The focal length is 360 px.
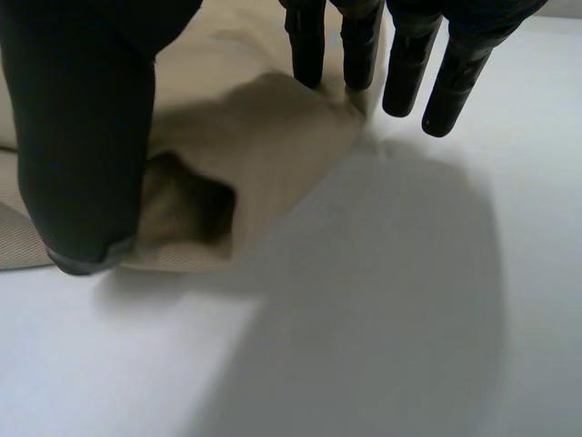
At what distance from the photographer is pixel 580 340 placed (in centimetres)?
18.7

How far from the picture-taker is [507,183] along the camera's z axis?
0.838 ft

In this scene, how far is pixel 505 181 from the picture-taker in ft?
0.842

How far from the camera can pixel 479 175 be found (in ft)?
0.855

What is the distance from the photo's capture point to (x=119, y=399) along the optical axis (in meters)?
0.178

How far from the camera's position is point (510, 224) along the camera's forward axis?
0.234 m

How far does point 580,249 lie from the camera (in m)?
0.221
